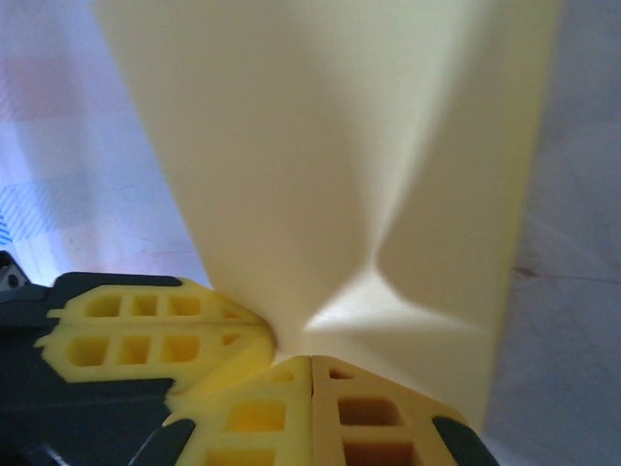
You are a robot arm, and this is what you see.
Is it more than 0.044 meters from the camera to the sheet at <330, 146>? Yes.
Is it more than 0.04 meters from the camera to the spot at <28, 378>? Yes.
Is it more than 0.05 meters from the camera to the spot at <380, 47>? Yes.
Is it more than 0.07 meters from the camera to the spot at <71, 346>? Yes.
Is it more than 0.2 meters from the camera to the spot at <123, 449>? No.
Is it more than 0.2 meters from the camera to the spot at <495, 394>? No.
